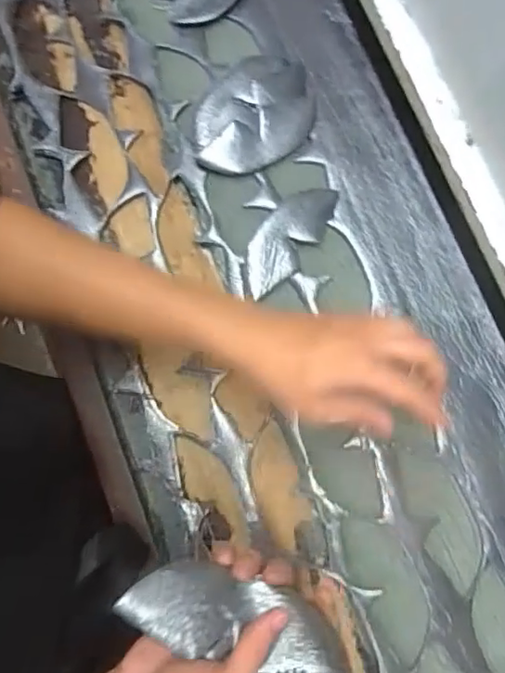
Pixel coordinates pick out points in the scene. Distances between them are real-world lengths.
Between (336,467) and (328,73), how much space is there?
0.43 meters

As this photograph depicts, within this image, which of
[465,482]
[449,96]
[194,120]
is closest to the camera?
[449,96]

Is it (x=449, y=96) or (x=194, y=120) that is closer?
(x=449, y=96)

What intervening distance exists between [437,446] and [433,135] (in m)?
0.30

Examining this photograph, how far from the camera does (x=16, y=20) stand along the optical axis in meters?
0.68

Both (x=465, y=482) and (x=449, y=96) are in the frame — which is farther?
(x=465, y=482)

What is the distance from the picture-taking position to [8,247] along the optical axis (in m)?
0.41

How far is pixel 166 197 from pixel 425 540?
1.438 feet

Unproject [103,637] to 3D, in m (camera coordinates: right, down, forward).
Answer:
(-0.119, 0.248, 0.518)

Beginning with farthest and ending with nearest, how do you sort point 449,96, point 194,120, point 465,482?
point 194,120
point 465,482
point 449,96

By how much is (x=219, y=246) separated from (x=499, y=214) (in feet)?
0.93

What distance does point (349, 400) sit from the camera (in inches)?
16.42

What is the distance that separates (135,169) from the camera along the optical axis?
628mm

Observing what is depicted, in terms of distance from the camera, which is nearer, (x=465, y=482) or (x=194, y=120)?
(x=465, y=482)

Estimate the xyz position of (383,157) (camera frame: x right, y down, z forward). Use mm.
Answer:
(149, -202, 604)

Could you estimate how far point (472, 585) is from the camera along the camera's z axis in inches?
21.32

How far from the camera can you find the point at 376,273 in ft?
1.92

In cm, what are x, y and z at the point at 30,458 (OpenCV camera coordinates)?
(-12.7, 6.8, 36.0)

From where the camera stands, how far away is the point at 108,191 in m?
0.63

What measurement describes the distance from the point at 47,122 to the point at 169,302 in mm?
350

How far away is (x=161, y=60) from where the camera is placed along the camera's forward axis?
25.56 inches

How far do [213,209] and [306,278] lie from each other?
0.416 feet

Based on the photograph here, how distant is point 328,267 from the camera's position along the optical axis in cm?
58.9
